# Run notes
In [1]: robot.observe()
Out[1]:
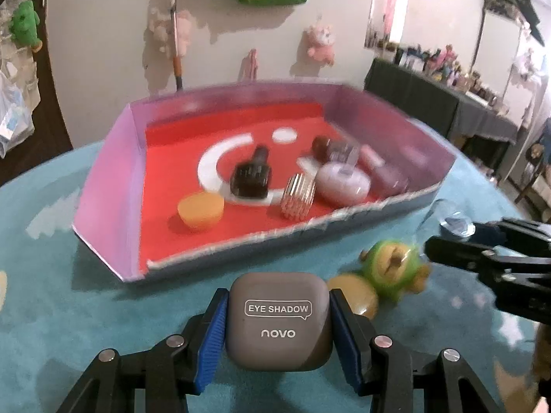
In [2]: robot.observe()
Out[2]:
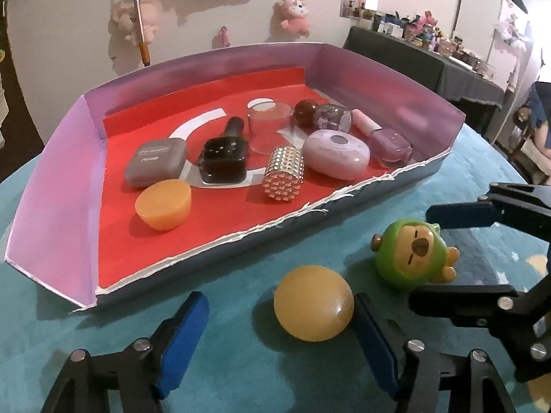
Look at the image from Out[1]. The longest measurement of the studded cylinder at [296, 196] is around 43mm.
